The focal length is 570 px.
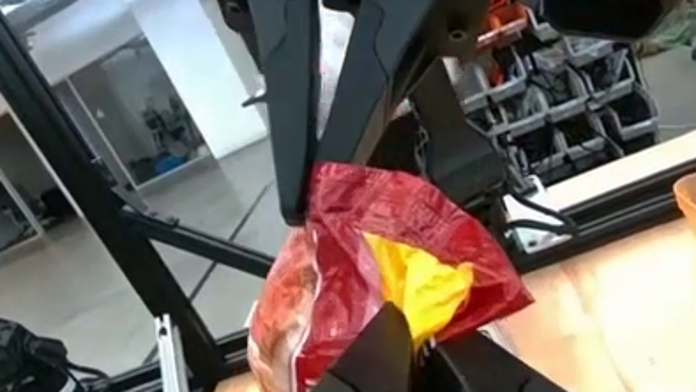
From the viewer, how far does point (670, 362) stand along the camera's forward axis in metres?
0.403

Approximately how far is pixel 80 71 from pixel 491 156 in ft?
17.678

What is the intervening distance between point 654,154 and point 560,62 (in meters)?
1.579

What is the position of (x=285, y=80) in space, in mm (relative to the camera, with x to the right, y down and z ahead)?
(-14, -26, 131)

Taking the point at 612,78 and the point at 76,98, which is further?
the point at 76,98

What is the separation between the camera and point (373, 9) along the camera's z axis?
132 millimetres

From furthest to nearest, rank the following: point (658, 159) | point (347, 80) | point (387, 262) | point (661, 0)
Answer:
point (658, 159) → point (661, 0) → point (347, 80) → point (387, 262)

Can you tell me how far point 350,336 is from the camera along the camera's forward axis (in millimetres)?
106

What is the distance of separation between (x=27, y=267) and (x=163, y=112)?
1.851 metres

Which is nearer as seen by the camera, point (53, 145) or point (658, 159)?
point (53, 145)

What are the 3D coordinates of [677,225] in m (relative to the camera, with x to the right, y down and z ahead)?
(0.320, 0.029, 0.547)

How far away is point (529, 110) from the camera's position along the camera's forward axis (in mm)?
2140

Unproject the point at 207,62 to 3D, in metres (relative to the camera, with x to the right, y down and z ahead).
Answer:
(-1.288, -1.215, 5.308)

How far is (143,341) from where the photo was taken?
306.5 cm

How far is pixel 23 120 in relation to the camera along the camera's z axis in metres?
0.573

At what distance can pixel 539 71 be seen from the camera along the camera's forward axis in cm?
216.3

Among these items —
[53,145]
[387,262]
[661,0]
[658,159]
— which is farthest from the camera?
[658,159]

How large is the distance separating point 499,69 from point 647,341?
1852 millimetres

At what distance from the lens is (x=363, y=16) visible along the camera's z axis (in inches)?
5.21

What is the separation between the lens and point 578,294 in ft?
1.713

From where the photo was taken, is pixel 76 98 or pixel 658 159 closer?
pixel 658 159

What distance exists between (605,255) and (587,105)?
5.581 ft

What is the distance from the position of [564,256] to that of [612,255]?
47 mm
